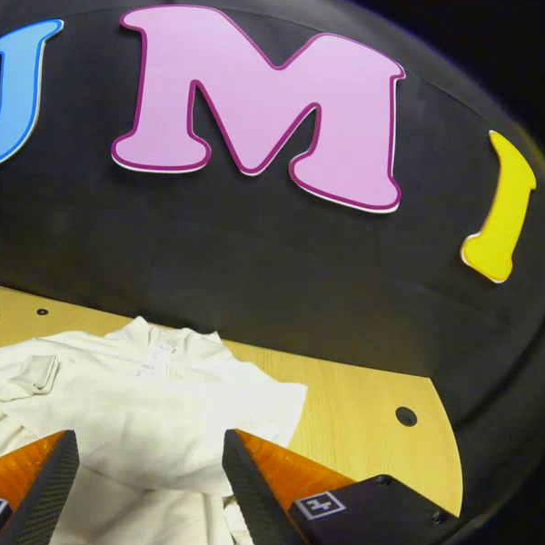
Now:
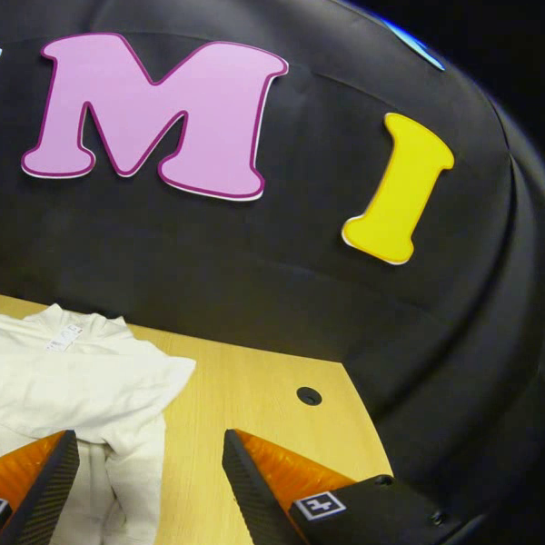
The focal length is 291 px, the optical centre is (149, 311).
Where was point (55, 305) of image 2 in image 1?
[140, 318]
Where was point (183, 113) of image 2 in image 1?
[314, 105]
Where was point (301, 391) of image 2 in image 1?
[399, 411]
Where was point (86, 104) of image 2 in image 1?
[195, 82]
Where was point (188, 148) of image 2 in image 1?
[323, 147]
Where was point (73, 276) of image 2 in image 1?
[167, 288]
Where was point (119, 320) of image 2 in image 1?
[214, 336]
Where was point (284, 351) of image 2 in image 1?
[380, 369]
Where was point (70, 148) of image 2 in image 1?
[177, 136]
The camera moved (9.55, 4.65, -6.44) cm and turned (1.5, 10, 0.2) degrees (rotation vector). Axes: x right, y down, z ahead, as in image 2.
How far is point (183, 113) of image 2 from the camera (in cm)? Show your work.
In image 1: (314, 105)
Lens distortion: too large to triangulate
Depth by eye ≈ 30.1 cm
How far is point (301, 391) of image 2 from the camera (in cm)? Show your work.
In image 1: (399, 411)
Lens distortion: too large to triangulate
Depth by eye ≈ 49.9 cm
